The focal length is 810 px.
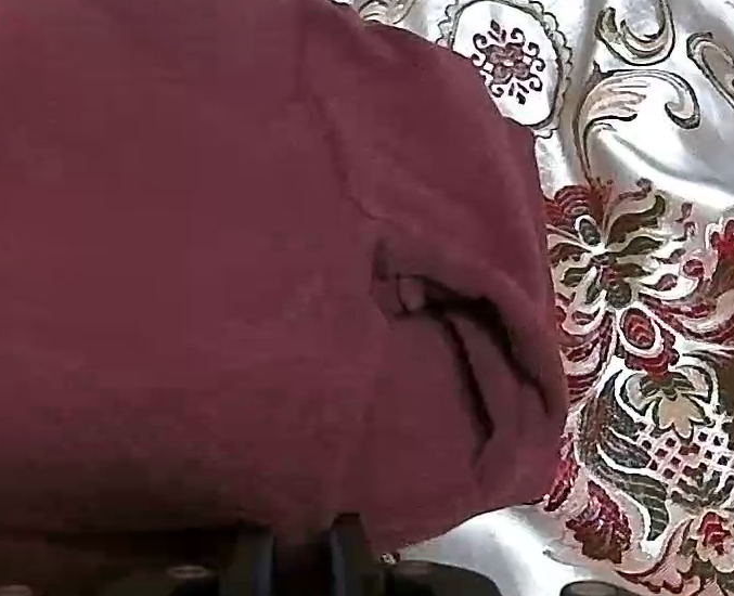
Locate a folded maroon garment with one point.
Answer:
(172,286)

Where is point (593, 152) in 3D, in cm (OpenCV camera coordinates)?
(9.2, -5.9, 31.5)

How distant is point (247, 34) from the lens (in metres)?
0.294

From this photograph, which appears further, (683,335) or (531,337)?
(683,335)

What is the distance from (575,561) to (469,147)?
0.452 feet

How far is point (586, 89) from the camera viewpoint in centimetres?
33.1

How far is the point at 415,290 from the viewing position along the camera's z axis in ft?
0.689

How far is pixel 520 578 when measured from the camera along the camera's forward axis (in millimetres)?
206

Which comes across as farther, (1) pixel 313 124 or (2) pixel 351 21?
(2) pixel 351 21

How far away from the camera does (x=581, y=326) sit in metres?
0.276

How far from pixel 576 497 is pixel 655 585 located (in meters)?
0.036

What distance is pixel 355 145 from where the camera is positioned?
10.24 inches

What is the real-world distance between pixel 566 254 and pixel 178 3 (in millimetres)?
178

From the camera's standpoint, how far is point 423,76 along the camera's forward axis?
0.953ft

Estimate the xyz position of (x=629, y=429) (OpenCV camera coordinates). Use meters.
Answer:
(0.084, 0.041, 0.244)

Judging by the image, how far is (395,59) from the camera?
0.978 feet

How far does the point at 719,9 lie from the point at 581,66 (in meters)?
0.085
